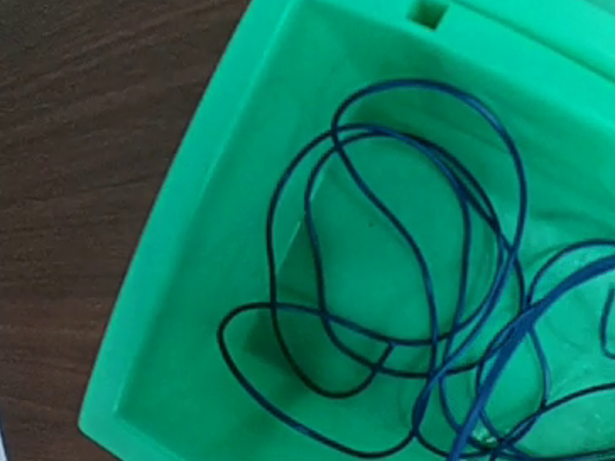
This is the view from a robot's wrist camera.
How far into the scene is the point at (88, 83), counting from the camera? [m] 0.218 meters
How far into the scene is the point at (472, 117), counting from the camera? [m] 0.147 meters
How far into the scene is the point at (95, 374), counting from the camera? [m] 0.123 meters
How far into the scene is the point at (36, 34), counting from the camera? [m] 0.227 meters
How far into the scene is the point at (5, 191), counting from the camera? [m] 0.230 meters
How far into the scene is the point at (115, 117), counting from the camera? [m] 0.214 meters
